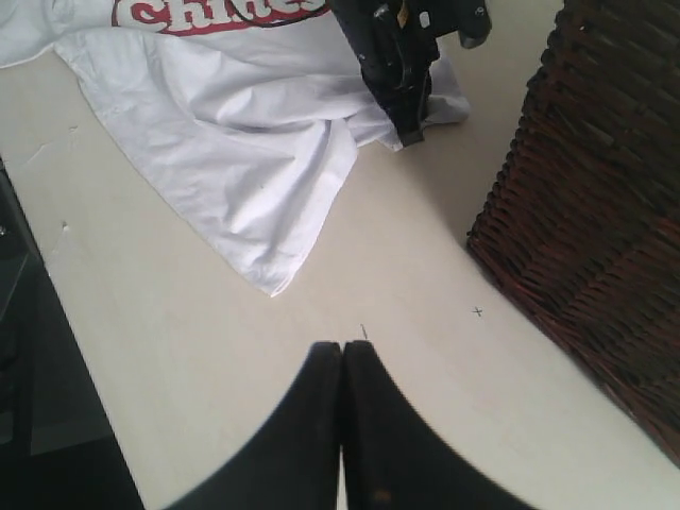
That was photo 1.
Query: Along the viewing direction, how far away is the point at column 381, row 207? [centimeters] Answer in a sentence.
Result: I'd say 52.9 cm.
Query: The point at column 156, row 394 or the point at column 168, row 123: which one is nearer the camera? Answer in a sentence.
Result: That's the point at column 156, row 394.
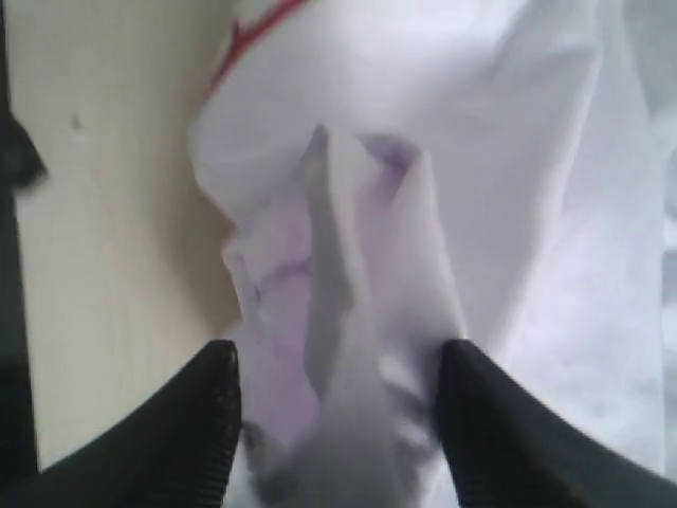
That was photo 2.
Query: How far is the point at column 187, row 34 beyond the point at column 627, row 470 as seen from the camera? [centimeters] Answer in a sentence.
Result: It's 19.0 cm farther away.
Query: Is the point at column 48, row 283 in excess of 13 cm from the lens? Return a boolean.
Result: true
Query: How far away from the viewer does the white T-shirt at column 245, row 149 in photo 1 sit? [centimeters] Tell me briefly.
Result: Roughly 54.3 cm.
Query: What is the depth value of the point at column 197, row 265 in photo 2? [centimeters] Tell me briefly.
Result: Roughly 23.1 cm.
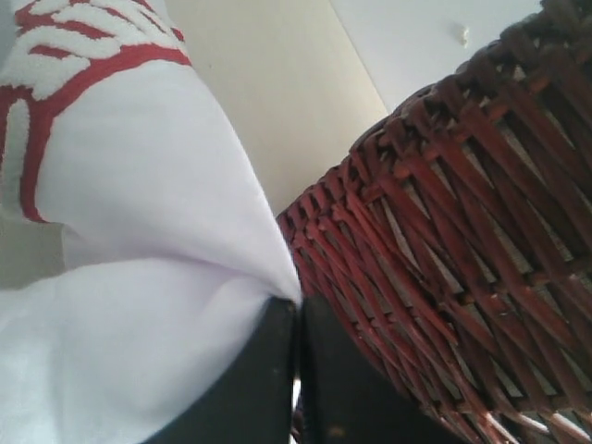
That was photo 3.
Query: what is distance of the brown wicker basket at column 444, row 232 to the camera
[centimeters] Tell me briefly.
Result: About 16.7 cm from the camera.
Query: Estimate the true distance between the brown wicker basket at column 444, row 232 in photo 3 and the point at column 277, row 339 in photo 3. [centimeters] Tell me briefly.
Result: About 9.6 cm.
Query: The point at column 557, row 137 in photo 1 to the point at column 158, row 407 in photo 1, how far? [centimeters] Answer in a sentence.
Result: It's about 36.4 cm.
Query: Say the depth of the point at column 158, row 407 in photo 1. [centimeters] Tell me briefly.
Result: Looks like 43.4 cm.
